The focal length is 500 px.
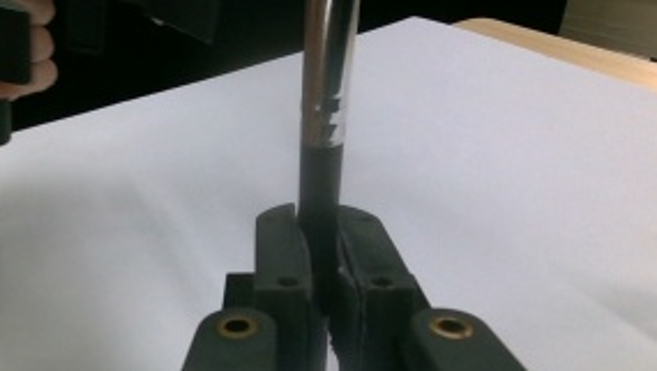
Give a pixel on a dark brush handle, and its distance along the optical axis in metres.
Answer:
[321,187], 0.080 metres

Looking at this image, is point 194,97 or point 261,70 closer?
point 194,97

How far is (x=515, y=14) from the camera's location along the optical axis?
1.237m

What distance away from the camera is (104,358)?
23.5cm

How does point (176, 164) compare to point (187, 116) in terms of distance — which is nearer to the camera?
point (176, 164)

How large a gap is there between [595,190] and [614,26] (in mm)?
1475

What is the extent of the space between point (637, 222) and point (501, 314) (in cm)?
10.8

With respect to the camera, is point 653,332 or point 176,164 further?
point 176,164

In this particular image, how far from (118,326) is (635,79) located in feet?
1.577

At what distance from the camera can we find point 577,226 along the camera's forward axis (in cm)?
29.5

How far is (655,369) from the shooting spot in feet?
0.716

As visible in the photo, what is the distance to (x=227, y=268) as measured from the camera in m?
0.285

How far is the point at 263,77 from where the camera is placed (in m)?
0.520

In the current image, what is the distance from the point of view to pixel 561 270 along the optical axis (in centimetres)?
26.8

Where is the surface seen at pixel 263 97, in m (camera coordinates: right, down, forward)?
(-0.062, -0.083, 0.477)

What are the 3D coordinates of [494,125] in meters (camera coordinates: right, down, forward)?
(0.123, -0.044, 0.396)

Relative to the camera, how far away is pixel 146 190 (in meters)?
0.359

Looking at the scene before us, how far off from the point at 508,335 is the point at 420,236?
79 mm
